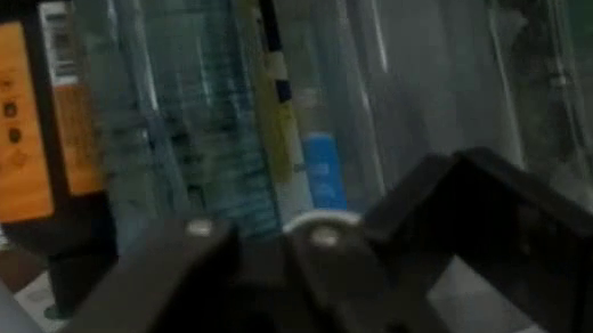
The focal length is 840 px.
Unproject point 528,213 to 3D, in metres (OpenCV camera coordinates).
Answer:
(0.042, 0.008, 0.153)

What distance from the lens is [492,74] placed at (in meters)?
0.244

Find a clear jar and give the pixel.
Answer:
(400, 55)

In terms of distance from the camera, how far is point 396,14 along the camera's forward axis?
23.7 cm

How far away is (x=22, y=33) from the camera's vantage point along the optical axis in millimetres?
241

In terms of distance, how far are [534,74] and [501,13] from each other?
0.023m

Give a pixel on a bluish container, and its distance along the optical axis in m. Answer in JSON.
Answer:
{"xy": [178, 89], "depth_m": 0.222}

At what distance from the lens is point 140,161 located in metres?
0.225

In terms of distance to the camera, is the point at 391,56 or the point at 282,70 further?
the point at 282,70

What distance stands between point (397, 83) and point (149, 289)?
14.0 cm

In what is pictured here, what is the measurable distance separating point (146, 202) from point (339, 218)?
0.104 m

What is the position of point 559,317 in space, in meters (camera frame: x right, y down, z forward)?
(0.046, 0.026, 0.149)

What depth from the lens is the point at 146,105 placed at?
223 millimetres

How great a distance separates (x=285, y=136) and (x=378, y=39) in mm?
44

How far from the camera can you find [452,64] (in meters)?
0.238

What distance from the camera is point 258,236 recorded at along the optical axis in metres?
0.232

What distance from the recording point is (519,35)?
25.6 cm
